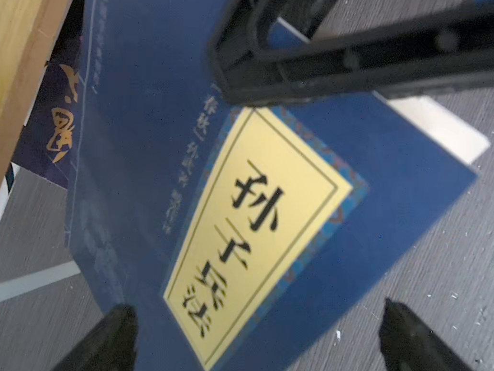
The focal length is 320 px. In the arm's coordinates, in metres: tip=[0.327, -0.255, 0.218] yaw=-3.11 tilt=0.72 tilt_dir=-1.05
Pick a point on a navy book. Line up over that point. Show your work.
Navy book: pixel (258, 223)
Spot straight below the gripper: (259, 318)
Error right in the picture: about 0.003 m
Error up in the picture: about 0.027 m
Picture right, in the arm's axes = (cos(yaw), sin(yaw)) = (cos(-3.11), sin(-3.11)) = (-1.000, -0.032)
Picture up, in the arm's axes = (-sin(yaw), cos(yaw)) = (0.032, -1.000)
Move = error right * picture right + error up * picture up = 0.003 * (-1.000, -0.032) + 0.027 * (0.032, -1.000) = (-0.002, -0.027) m
New position = tip + move = (0.327, -0.255) + (-0.002, -0.027) = (0.325, -0.282) m
Distance to move = sqrt((-0.002)^2 + (-0.027)^2) = 0.027 m
Lined up to begin with (within 0.02 m)? 0.027 >= 0.02, so no
